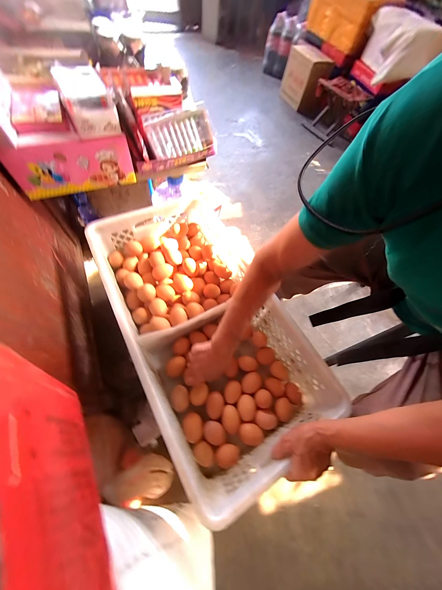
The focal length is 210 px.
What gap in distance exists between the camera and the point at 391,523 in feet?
1.972

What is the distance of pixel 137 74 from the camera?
1.830ft

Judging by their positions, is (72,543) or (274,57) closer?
(72,543)

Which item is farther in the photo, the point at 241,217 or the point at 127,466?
the point at 241,217

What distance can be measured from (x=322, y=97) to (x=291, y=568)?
7.269 feet

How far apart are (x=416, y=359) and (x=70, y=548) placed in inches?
18.81

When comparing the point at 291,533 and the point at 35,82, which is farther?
the point at 291,533

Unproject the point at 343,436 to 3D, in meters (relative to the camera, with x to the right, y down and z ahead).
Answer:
(0.179, 0.206, 0.305)

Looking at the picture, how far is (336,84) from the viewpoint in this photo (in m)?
1.233

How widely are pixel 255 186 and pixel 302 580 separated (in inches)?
57.91

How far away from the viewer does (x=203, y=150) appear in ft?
1.818

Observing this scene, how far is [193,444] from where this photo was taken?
45.8 cm

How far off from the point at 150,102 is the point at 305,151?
3.469 feet

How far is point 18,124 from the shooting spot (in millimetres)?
371

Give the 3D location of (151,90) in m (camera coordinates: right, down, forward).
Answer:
(-0.179, -0.527, 0.539)

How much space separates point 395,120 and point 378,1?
1864 millimetres

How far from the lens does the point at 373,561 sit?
1.838 ft

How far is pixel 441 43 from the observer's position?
1.008 metres

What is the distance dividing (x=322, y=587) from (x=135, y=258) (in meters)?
0.979

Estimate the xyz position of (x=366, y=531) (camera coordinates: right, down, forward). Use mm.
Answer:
(412, 666, 591)

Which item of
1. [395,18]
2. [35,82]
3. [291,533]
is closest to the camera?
[35,82]

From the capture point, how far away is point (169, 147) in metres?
0.530

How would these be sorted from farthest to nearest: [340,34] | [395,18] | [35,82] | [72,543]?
[340,34], [395,18], [35,82], [72,543]
